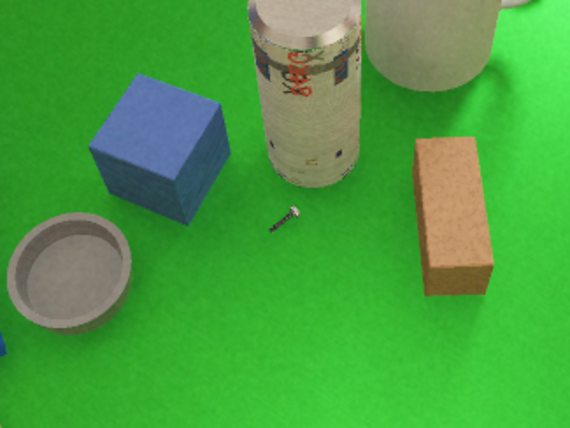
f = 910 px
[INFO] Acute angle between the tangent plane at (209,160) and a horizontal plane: 90°
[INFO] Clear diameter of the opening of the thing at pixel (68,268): 5.7 cm
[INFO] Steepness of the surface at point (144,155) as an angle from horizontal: 1°
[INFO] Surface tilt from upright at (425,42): 0°
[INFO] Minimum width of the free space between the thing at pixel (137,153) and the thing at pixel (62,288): 2.1 cm
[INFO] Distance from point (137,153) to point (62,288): 8.6 cm
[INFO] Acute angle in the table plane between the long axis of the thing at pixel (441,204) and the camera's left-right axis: 89°
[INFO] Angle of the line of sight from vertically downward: 28°
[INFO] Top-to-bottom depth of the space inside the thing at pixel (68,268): 1.4 cm
